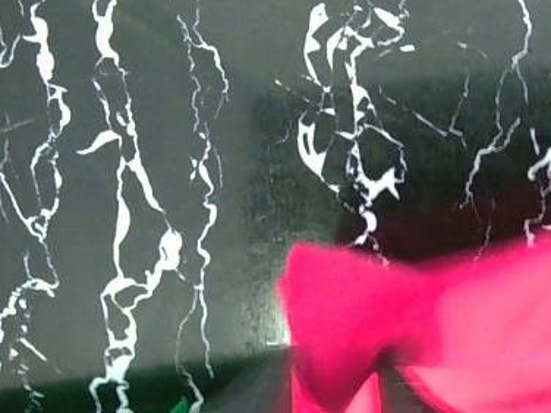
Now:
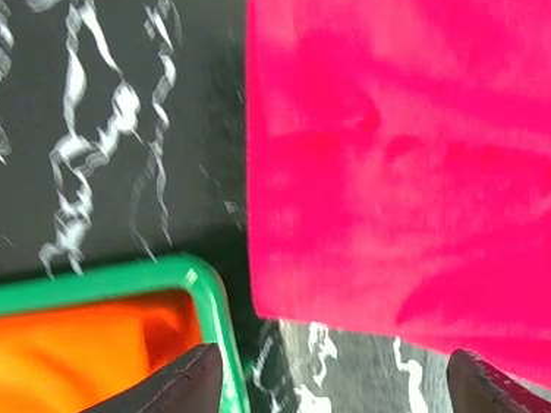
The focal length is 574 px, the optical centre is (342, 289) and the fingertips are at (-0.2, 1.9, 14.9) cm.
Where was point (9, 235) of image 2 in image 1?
[59, 365]
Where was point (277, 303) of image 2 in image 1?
out of view
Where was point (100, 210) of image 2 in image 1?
[144, 341]
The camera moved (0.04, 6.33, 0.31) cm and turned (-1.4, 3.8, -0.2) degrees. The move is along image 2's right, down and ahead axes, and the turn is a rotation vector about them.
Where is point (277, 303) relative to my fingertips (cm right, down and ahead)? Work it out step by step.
Same point in image 1: out of view, so can't triangulate
Depth by eye ≈ 27.6 cm
Right of the camera = (x - centre x) × depth / focal length = (277 - 342) × 27.6 / 574 = -3.1 cm
Down from the camera = (y - centre y) × depth / focal length = (303 - 289) × 27.6 / 574 = 0.7 cm
Offset = (right, down, depth) - fingertips = (-3.1, 0.7, 27.6) - (-0.2, 1.9, 14.9) = (-2.9, -1.2, 12.7) cm
Is that point where the fingertips would close? no
